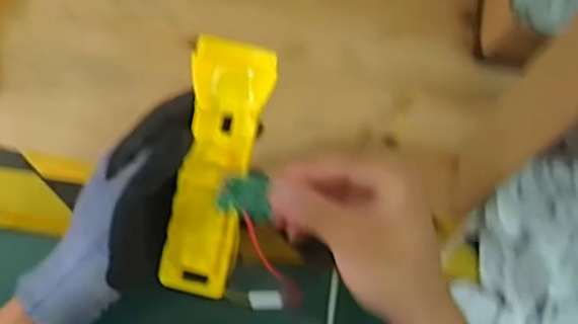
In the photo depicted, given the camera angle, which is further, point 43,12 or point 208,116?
point 43,12

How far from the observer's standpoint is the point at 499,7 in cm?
45.3

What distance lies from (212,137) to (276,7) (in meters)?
0.176

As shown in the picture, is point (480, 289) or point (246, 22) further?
point (246, 22)

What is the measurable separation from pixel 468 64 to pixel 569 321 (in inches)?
8.46

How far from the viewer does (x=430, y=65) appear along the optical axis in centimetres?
48.1

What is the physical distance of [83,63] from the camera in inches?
18.52

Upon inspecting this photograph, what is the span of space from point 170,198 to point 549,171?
0.850 ft

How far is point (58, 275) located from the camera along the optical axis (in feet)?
1.145

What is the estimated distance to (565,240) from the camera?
415 mm

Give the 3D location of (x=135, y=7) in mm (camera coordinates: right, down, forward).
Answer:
(-128, -129, 488)

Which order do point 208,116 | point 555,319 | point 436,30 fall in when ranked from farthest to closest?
point 436,30 → point 555,319 → point 208,116

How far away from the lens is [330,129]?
0.471 m

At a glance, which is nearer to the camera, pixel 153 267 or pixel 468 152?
pixel 153 267

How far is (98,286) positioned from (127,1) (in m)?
0.250

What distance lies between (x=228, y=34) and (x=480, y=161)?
232 millimetres

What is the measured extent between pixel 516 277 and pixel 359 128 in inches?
6.49

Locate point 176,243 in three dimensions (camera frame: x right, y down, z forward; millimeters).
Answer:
(-75, 54, 390)

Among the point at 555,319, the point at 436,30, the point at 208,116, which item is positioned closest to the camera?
the point at 208,116

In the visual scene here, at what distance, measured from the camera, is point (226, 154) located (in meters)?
0.380

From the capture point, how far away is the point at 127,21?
1.589 ft

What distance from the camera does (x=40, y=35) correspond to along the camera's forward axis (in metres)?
0.470

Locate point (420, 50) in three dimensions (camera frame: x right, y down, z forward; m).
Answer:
(0.109, -0.093, 0.485)
